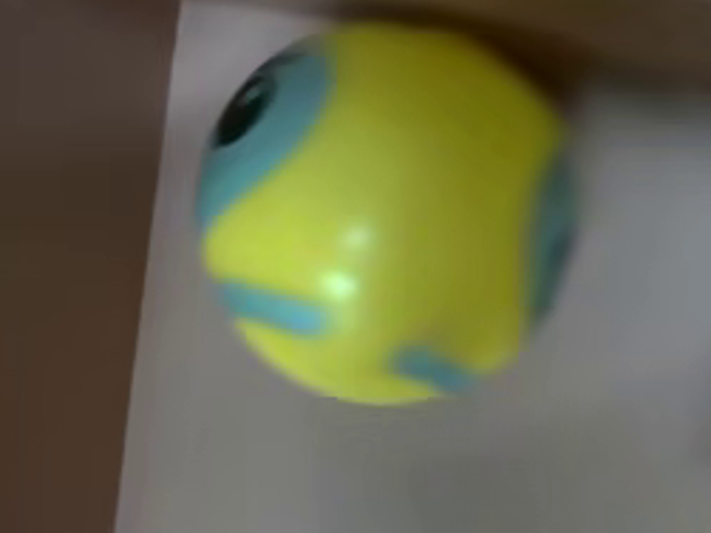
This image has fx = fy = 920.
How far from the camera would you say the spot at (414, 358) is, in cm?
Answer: The spot at (414, 358) sits about 12.4 cm away.
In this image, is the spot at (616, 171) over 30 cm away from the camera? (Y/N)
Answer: N
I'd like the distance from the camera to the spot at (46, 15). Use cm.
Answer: Roughly 14.5 cm.
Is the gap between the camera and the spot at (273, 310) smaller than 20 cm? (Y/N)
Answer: Y
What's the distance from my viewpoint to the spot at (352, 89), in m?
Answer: Depth: 0.121 m.
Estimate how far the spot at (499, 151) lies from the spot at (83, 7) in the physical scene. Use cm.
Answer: Approximately 7.4 cm.
